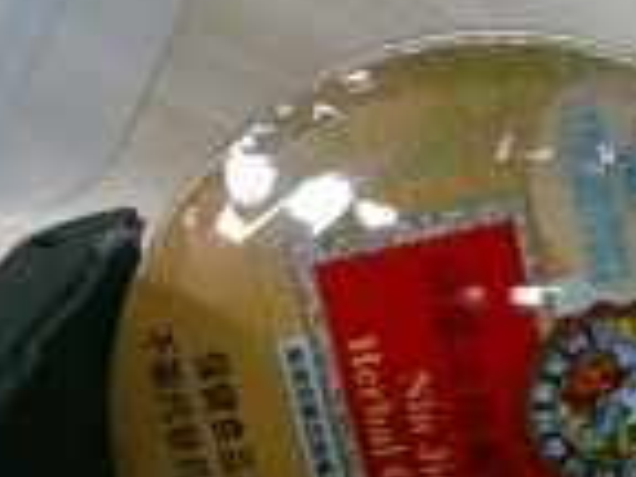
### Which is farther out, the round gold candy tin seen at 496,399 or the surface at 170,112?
The surface at 170,112

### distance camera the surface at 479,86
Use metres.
0.072 metres

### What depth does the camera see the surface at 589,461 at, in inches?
2.9 inches

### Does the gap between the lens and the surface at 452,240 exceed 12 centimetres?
No

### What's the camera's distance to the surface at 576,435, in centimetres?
7.3 centimetres

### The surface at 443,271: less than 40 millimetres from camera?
No

